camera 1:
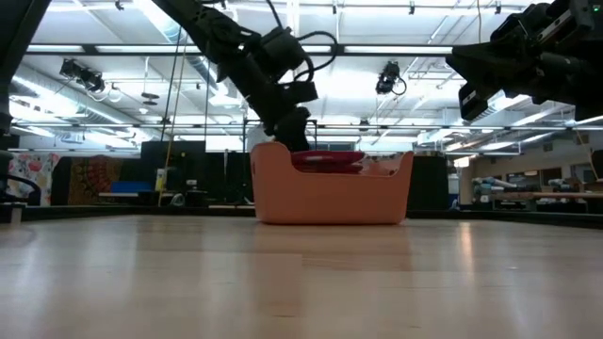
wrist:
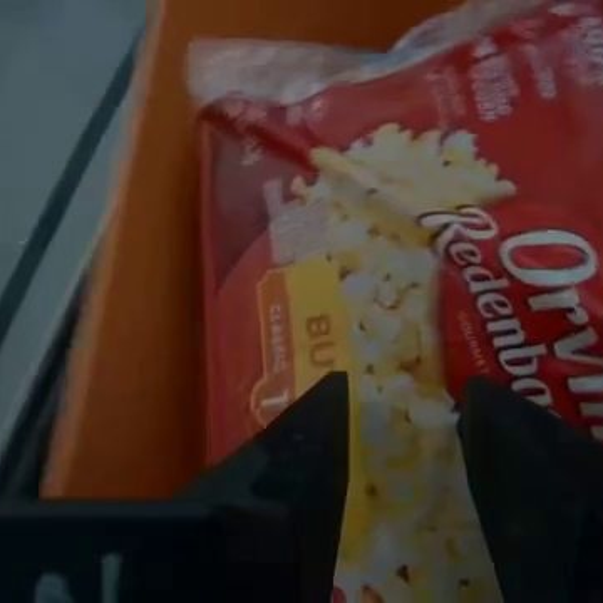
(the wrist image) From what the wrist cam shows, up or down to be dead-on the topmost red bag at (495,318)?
Direction: up.

